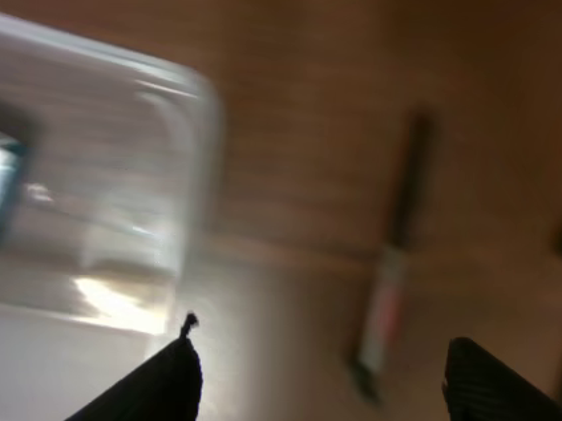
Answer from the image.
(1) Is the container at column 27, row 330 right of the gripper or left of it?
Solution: Looks like left.
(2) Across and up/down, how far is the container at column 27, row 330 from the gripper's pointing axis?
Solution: Go 19.0 centimetres left and 11.1 centimetres down.
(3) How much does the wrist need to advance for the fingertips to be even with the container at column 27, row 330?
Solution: About 14.7 centimetres along the axis.
